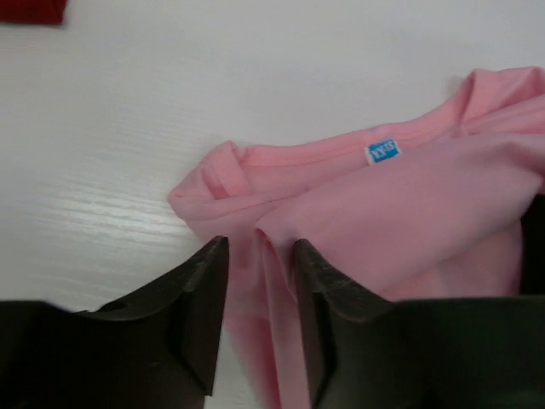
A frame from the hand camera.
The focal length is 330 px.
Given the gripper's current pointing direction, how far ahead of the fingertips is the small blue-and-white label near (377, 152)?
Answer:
Approx. 62 millimeters.
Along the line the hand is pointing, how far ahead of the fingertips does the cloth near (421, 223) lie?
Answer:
Approx. 19 millimeters.
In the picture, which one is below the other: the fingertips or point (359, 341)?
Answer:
Point (359, 341).
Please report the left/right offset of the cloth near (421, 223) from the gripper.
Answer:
Right 81 millimeters.
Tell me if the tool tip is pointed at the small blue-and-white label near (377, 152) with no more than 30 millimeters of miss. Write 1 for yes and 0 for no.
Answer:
0
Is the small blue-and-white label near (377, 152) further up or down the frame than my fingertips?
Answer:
Up.
